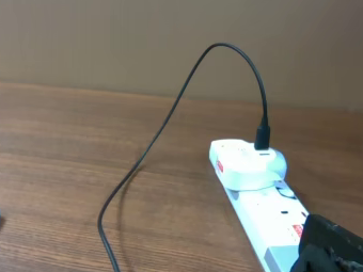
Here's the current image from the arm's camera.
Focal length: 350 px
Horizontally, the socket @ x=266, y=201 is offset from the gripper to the right.
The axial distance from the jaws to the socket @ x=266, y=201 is 20 cm.
